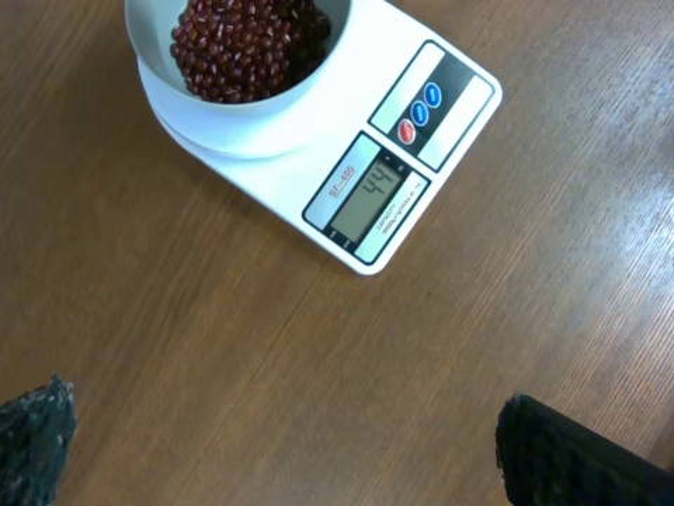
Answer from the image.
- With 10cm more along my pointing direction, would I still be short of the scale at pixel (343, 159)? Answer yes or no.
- Yes
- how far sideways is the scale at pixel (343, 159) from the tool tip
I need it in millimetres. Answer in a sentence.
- The lateral shift required before the jaws line up with the scale at pixel (343, 159) is 32mm right.
